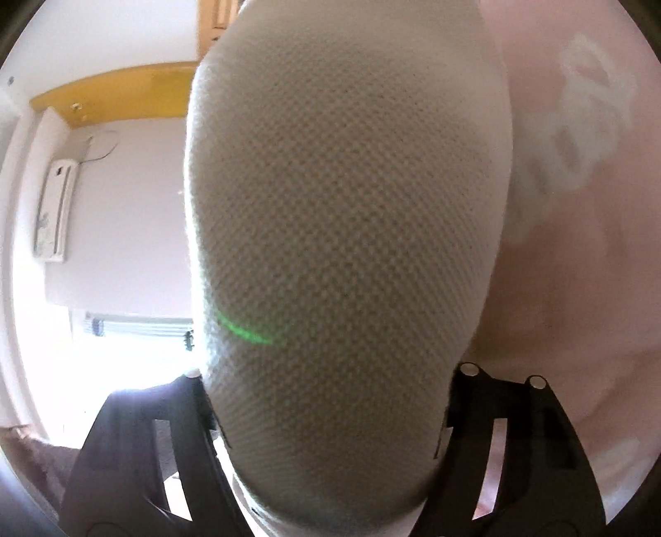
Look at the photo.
Find the depth of the spot at x=128, y=210. No need to be exact. Say it as you would aloud.

one hundred forty centimetres

How far is the spot at x=116, y=202 from me, looking through this camera? No need to be exact. Say it as you would aloud.

one hundred thirty-five centimetres

Check whether the distance from the camera to the spot at x=143, y=300 exceeds 70 centimetres. (yes/no)

yes

Checking: how far is the spot at x=184, y=257 from my camera right now? No need to be exact. Say it as you would aloud.

one hundred fifty-eight centimetres

Let me know the depth of the spot at x=123, y=311. No need to be exact. Say it as you would aloud.

one hundred thirty-seven centimetres

